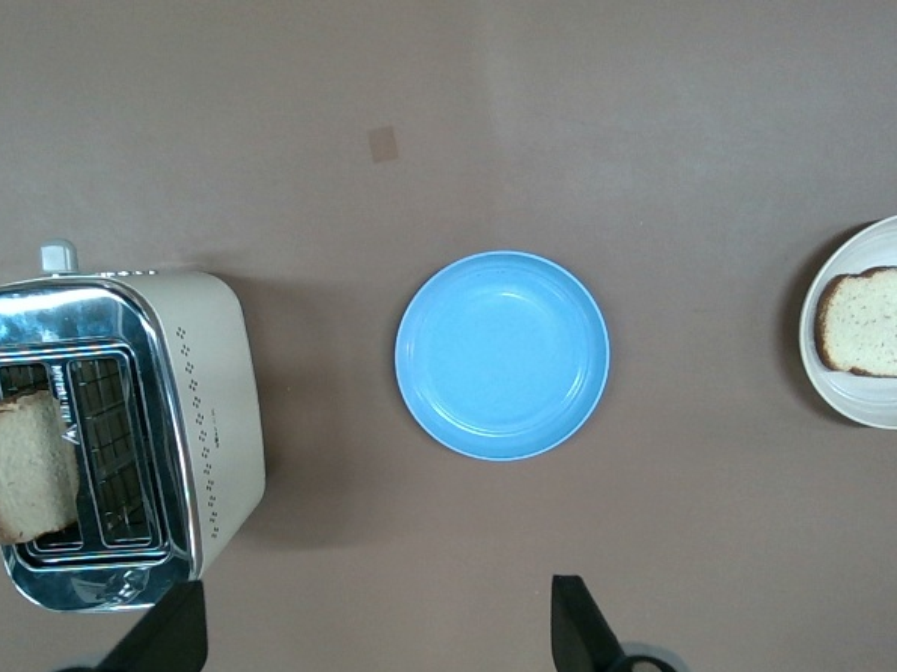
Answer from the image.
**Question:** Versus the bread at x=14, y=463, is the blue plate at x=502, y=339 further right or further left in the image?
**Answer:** right

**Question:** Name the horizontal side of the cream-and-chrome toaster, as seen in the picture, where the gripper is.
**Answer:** right

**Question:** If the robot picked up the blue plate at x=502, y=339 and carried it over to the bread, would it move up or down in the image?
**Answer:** down

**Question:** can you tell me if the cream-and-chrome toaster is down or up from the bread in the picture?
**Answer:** up

